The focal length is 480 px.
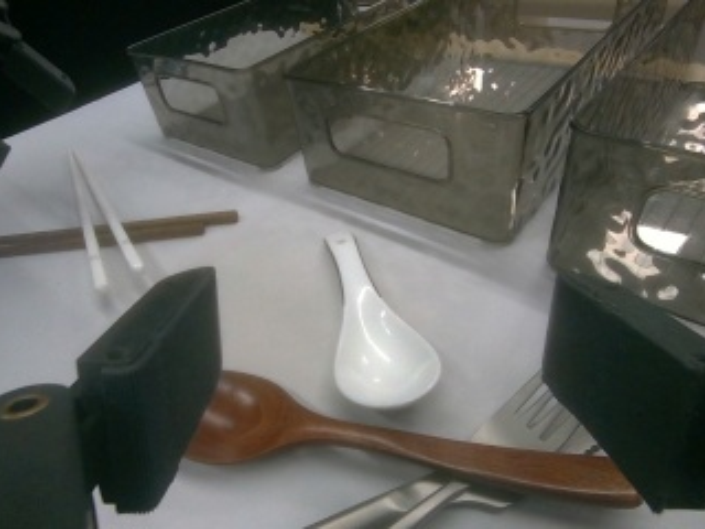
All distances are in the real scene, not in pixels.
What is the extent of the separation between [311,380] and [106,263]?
0.169m

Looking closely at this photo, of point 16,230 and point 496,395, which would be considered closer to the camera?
point 496,395

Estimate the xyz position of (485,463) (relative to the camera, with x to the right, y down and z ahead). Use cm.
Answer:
(4.4, 6.6, 16.0)

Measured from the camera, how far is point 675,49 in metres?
0.300

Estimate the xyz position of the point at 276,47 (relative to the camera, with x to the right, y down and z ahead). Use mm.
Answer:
(-80, -228, 498)

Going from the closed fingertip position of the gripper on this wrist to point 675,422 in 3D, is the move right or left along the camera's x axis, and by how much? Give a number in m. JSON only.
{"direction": "right", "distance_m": 0.040}

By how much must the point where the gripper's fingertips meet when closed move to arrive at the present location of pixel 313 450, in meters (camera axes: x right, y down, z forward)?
(-0.021, 0.066, 0.075)

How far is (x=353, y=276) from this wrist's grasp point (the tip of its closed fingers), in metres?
0.128

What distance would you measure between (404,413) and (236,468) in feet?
0.229

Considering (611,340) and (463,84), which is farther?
(463,84)

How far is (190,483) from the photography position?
0.600 ft

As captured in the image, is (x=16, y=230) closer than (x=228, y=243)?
No

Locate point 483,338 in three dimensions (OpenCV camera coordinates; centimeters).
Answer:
(5.9, 3.4, 22.0)

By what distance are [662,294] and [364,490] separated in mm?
149

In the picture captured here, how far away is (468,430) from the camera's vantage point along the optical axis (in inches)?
7.37

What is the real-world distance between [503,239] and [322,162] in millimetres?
126

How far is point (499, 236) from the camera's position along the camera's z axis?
26.0 cm

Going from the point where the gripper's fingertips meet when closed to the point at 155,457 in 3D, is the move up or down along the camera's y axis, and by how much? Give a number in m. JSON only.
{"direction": "down", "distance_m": 0.021}

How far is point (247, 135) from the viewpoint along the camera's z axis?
0.345 meters

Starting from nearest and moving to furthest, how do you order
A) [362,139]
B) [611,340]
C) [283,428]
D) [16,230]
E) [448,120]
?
[611,340] < [283,428] < [448,120] < [362,139] < [16,230]

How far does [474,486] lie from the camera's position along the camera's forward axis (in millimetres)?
163

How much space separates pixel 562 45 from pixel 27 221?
1.513ft

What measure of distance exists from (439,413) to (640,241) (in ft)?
0.359

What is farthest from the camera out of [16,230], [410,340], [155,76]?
[155,76]

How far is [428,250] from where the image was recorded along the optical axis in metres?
0.269

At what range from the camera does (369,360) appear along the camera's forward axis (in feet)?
0.661

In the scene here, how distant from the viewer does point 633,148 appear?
0.582 feet
